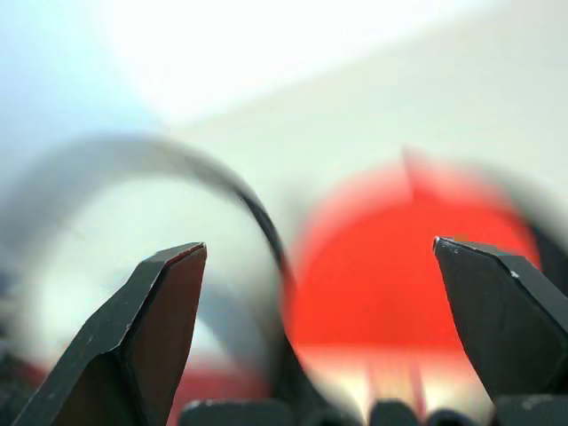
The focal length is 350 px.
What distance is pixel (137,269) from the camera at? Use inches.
Estimated at 3.0 inches.

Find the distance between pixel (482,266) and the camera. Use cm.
Approximately 8.0 centimetres.

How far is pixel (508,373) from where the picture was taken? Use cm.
Close to 7.2 centimetres.

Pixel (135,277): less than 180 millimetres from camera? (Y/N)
Y.

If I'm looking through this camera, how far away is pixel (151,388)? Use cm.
Pixel (151,388) sits about 6.7 centimetres away.

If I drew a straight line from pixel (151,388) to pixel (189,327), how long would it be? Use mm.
approx 22 millimetres

